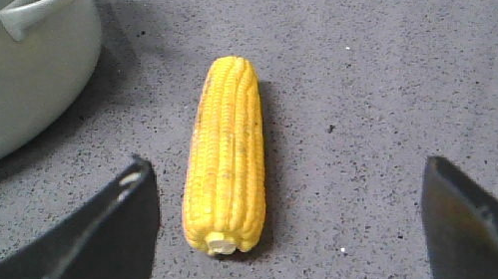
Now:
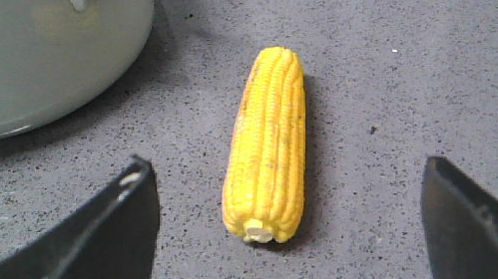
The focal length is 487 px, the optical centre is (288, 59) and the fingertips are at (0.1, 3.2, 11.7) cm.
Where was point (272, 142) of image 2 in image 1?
[227, 153]
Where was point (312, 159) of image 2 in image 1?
[273, 164]
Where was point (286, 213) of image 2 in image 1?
[247, 222]
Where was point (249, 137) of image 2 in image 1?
[205, 149]
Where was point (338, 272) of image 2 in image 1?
[305, 274]
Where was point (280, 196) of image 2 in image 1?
[239, 206]
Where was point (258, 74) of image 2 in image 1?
[211, 85]
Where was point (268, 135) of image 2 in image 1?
[224, 145]
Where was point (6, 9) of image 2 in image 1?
out of view
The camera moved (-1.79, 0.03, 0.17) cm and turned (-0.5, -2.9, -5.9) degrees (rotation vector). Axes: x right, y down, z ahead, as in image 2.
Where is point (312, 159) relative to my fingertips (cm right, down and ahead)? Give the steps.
In image 1: (273, 164)
Lens distortion: small
With the camera's turn undone = (273, 164) rotated by (0.5, 2.9, 5.9) degrees = (287, 159)
Shift in x = 287 - 312 = -25 px
Pixels from centre = 287 - 288 = -1 px
Depth = (focal length · move right - pixels from centre · move ahead) / shift = (487 · (-1.79) - (-1) · 0.17) / (-25) = (-871.73 - (-0.17)) / (-25) = -871.56 / (-25) = 34.9 cm
Right of the camera = (x - centre x) · depth / focal length = (312 - 288) · 34.9 / 487 = 1.7 cm
Down from the camera = (y - centre y) · depth / focal length = (159 - 59) · 34.9 / 487 = 7.2 cm
From the fingertips = (right, down, depth) - fingertips = (1.7, 7.2, 34.9) - (0.1, 3.2, 11.7) = (1.6, 4.0, 23.2) cm
Between the fingers? no
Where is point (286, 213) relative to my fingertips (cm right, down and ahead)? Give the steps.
In image 1: (247, 222)
Lens distortion: small
With the camera's turn undone = (247, 222) rotated by (0.5, 2.9, 5.9) degrees = (256, 213)
Shift in x = 256 - 286 = -30 px
Pixels from centre = 256 - 288 = -32 px
Depth = (focal length · move right - pixels from centre · move ahead) / shift = (487 · (-1.79) - (-32) · 0.17) / (-30) = (-871.73 - (-5.44)) / (-30) = -866.29 / (-30) = 28.9 cm
Right of the camera = (x - centre x) · depth / focal length = (286 - 288) · 28.9 / 487 = -0.1 cm
Down from the camera = (y - centre y) · depth / focal length = (213 - 59) · 28.9 / 487 = 9.1 cm
From the fingertips = (right, down, depth) - fingertips = (-0.1, 9.1, 28.9) - (0.1, 3.2, 11.7) = (-0.2, 5.9, 17.2) cm
Between the fingers? no
